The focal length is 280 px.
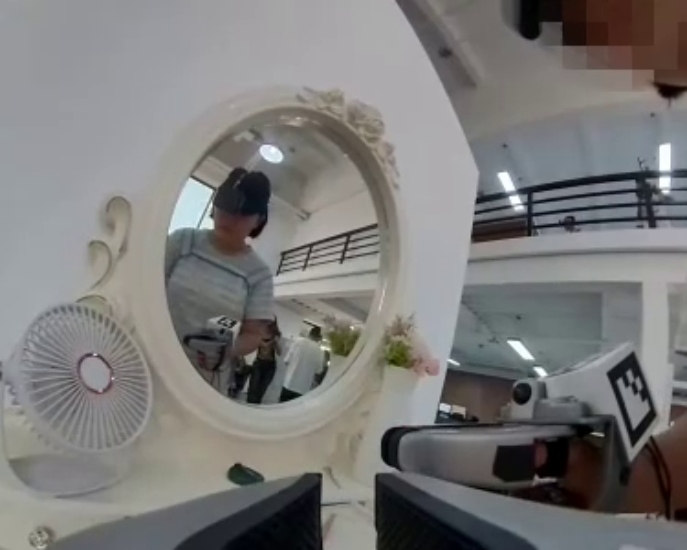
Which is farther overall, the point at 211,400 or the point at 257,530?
the point at 211,400

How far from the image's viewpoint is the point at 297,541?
0.227 feet

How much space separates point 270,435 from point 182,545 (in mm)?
420

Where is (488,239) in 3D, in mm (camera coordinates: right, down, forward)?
(1874, -523, 3434)

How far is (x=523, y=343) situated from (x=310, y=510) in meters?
5.277

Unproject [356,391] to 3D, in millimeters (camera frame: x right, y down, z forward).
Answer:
(26, 238, 531)

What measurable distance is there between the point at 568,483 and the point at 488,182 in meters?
5.816

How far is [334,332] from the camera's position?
59.9 centimetres

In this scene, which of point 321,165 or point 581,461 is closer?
point 581,461

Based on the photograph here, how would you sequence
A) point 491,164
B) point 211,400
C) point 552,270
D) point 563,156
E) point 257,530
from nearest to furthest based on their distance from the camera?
point 257,530 → point 211,400 → point 552,270 → point 563,156 → point 491,164

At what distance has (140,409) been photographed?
235mm

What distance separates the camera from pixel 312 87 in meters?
0.527

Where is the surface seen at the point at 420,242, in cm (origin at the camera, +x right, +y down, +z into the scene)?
(20.8, -9.1, 75.0)

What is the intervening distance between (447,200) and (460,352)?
4833 millimetres

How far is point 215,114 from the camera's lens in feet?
1.333

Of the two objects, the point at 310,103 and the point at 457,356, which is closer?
the point at 310,103

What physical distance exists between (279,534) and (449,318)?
0.920 meters

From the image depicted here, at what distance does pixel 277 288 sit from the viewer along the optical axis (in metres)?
0.526

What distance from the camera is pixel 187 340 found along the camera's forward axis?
0.388 meters

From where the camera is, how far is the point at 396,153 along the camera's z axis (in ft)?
2.268

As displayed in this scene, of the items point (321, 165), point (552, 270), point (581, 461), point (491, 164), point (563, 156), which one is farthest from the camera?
point (491, 164)

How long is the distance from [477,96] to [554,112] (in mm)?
1316

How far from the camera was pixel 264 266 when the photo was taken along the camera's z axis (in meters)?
0.515
